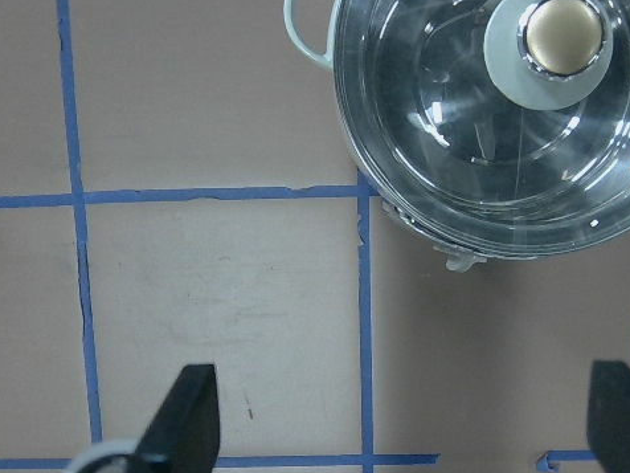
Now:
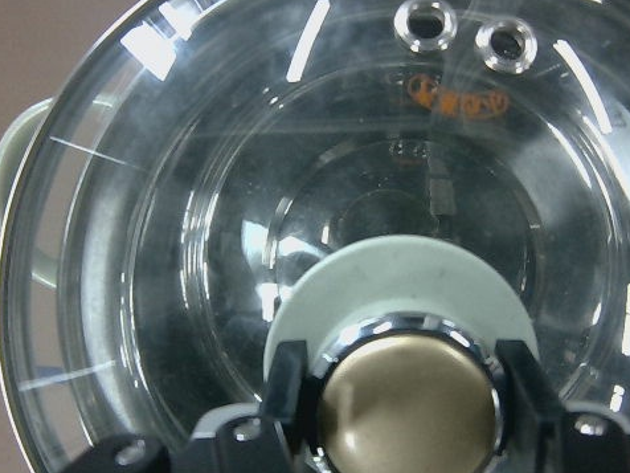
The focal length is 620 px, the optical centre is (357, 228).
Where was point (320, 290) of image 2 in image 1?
[503, 7]
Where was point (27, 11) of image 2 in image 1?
out of view
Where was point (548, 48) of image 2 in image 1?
out of view
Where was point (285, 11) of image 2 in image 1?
out of view
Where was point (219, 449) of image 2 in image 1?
on the gripper
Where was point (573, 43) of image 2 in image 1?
out of view
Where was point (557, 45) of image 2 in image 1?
out of view
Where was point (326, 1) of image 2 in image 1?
out of view
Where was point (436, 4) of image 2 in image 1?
out of view
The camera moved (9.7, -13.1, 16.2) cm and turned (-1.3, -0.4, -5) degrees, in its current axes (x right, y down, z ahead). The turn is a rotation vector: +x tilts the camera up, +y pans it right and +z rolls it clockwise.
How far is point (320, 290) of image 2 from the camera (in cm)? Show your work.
Same point in image 1: (503, 7)
Lens distortion: small
Without the rotation = (503, 7) rotated by (1.3, 0.4, 5) degrees = (528, 5)
Parallax in y = 5 - 290 = -285 px
Pixels from centre = 5 - 228 = -223 px
Depth = (focal length · move down - pixels from centre · move ahead) / parallax = (620 · (-13.1) - (-223) · 16.2) / (-285) = (-8122 - (-3612.6)) / (-285) = -4509.4 / (-285) = 15.8 cm
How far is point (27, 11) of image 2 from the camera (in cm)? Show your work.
Same point in image 1: out of view, so can't triangulate
Depth by eye ≈ 32.0 cm
